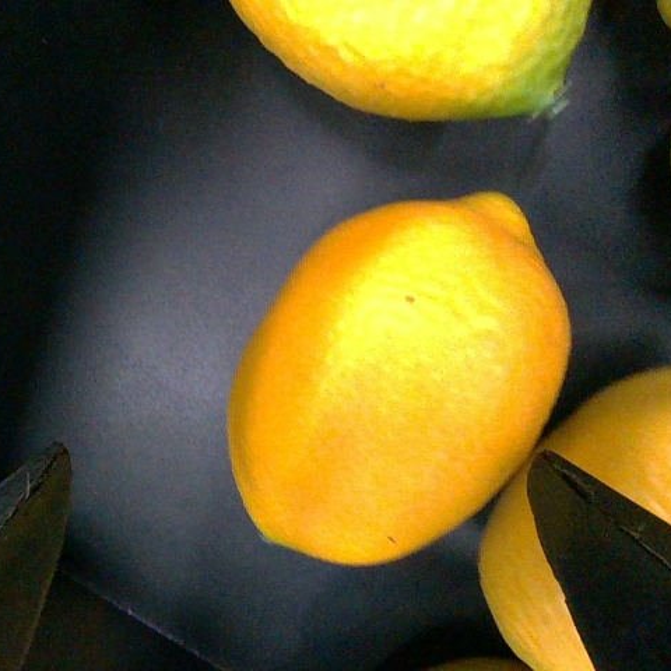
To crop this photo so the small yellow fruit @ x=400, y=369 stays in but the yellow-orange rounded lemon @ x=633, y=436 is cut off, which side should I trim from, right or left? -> right
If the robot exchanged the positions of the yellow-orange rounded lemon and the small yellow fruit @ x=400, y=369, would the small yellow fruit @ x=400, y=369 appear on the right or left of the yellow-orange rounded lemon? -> right
